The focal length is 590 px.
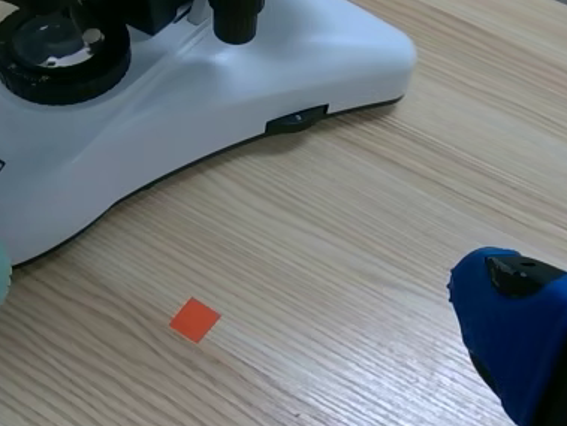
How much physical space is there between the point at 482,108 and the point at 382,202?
0.117m

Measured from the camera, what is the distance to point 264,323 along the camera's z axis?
0.304m

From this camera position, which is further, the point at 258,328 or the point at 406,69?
the point at 406,69

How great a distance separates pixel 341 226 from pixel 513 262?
24.5 cm

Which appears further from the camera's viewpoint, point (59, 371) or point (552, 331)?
point (59, 371)

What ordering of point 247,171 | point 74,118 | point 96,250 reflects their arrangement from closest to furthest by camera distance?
point 74,118 < point 96,250 < point 247,171

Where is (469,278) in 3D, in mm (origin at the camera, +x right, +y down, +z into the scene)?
(35, 12, 109)

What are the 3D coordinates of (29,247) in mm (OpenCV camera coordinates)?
(-127, 17, 288)

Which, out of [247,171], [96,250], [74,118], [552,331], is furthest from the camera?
[247,171]

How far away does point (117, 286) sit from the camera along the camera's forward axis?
307 millimetres

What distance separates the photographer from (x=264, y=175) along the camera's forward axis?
36.0 centimetres

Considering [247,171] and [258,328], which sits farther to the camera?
[247,171]

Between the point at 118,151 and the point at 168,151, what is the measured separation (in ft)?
0.112

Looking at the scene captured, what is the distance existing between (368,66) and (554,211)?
0.484 feet

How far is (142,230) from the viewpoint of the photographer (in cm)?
32.9

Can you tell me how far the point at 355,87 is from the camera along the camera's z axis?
370 millimetres

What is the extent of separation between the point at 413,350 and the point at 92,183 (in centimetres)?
18.6

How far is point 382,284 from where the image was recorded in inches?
12.83

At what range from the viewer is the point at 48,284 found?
0.303 metres

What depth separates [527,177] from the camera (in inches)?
15.07

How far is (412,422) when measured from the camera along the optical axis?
0.283m

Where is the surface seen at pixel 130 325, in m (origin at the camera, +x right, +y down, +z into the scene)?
(-0.078, 0.058, 0.295)

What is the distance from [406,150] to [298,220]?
9.3 centimetres
